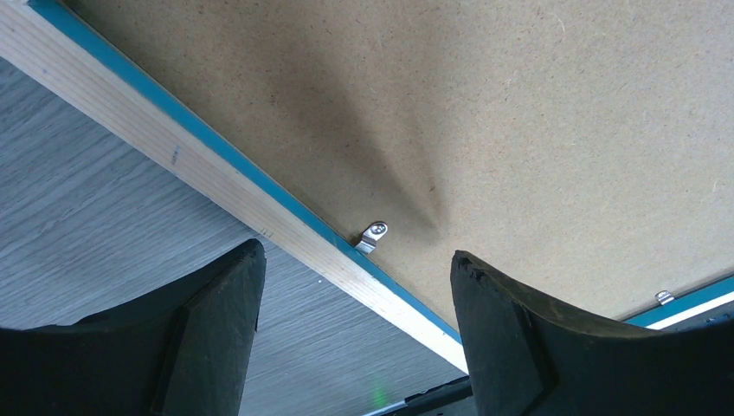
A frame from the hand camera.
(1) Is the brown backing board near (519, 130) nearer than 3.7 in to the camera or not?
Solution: no
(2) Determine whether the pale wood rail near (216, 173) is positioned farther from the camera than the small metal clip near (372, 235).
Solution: no
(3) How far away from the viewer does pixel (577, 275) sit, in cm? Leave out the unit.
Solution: 19.8
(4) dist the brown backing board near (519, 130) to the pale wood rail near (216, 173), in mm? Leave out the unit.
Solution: 106
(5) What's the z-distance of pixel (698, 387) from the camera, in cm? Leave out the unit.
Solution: 4.4
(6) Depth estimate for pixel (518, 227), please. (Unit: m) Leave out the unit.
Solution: 0.172
